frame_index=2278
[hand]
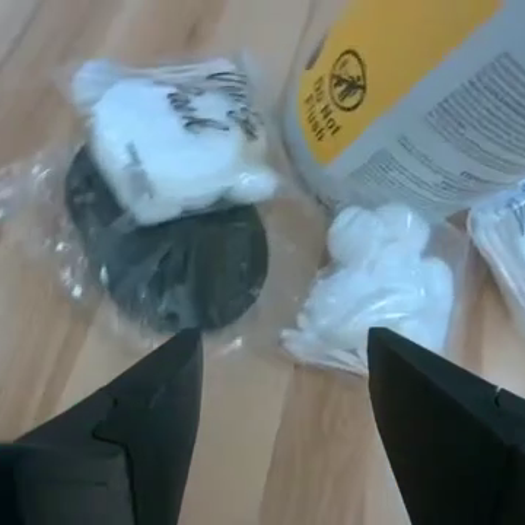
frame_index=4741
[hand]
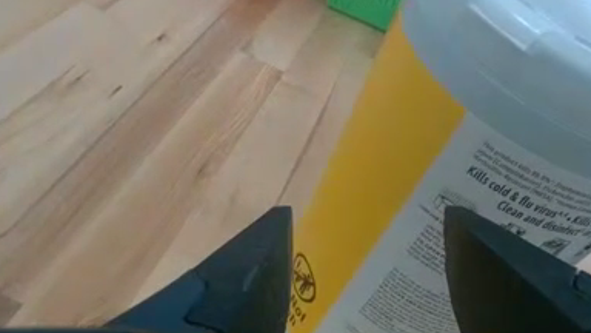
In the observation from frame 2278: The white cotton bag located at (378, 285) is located 9.5 centimeters from the end effector's fingertips.
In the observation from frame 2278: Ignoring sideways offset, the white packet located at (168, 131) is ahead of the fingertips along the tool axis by 9.1 centimeters.
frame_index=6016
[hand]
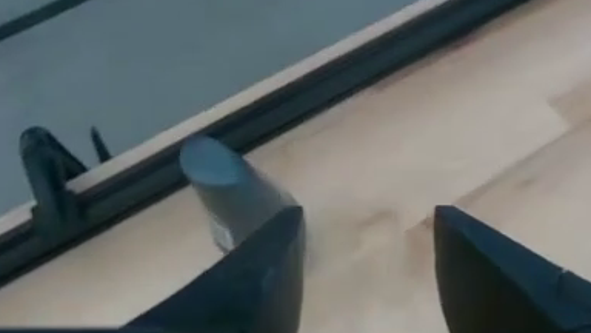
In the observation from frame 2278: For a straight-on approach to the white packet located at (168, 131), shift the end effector 4.2 centimeters left and 4.2 centimeters up.
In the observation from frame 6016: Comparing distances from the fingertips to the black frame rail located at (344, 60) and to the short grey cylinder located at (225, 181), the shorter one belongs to the short grey cylinder.
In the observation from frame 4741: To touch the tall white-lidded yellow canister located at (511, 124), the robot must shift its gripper 3.9 centimeters right, 1.3 centimeters up and 3.3 centimeters forward.
